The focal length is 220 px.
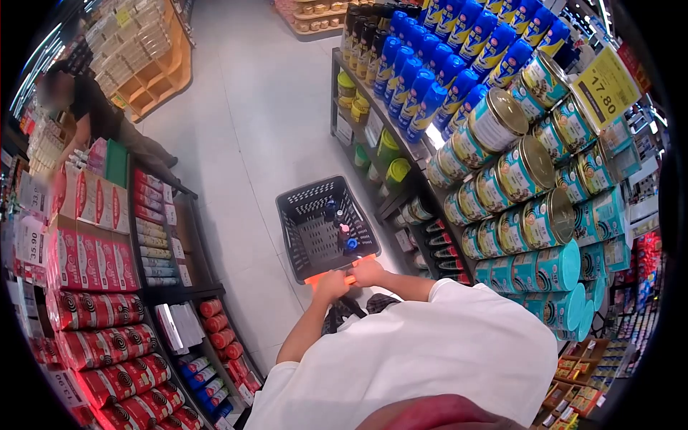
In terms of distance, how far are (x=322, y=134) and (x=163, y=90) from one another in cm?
193.2

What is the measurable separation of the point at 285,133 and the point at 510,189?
2.00 meters

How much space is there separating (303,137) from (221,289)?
5.049 feet

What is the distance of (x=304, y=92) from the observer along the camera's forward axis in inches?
76.86

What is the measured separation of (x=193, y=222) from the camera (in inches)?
53.19

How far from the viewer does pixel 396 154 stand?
3.321 feet

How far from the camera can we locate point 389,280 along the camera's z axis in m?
0.58

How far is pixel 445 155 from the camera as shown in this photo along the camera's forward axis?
24.76 inches

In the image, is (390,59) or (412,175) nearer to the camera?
(390,59)

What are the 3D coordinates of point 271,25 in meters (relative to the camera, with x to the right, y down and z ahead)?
(-0.860, -2.299, 2.098)

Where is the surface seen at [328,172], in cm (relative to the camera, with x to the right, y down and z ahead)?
(-8.6, -27.9, 208.3)

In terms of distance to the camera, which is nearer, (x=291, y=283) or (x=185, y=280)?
(x=185, y=280)

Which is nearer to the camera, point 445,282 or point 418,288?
point 445,282

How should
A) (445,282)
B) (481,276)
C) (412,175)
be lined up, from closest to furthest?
(445,282) → (481,276) → (412,175)

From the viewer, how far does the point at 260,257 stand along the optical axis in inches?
57.74

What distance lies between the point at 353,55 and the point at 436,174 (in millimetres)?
642

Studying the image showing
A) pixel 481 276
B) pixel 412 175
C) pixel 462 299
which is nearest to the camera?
pixel 462 299

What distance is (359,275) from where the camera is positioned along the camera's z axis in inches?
25.91

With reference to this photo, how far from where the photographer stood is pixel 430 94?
22.68 inches

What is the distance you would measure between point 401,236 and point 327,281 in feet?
2.74

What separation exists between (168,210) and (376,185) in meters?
1.34

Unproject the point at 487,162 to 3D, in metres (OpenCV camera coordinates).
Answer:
(0.425, -0.112, 0.519)

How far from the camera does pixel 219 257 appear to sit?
57.24 inches
